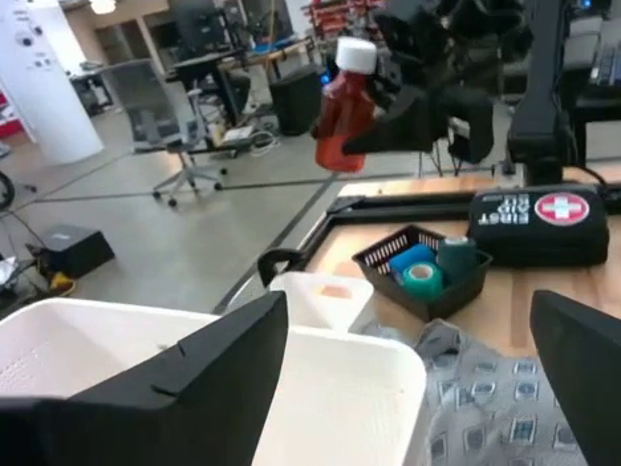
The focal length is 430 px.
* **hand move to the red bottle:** Left 31 millimeters, up 23 millimeters, forward 248 millimeters.
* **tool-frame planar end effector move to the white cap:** Left 23 millimeters, up 73 millimeters.
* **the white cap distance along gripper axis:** 243 millimeters.
